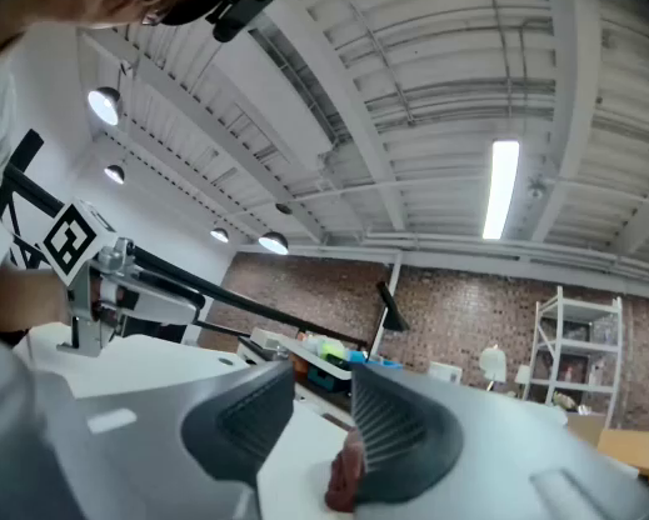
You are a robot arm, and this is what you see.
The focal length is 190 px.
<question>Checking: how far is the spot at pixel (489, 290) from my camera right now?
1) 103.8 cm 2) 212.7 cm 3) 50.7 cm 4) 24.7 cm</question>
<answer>2</answer>
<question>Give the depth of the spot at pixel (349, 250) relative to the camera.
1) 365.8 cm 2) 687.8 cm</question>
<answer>1</answer>
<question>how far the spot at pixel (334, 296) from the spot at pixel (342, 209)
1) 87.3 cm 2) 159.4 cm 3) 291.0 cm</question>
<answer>2</answer>
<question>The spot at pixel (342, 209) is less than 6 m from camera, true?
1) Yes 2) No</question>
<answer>1</answer>
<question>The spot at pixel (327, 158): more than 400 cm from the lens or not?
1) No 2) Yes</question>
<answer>1</answer>
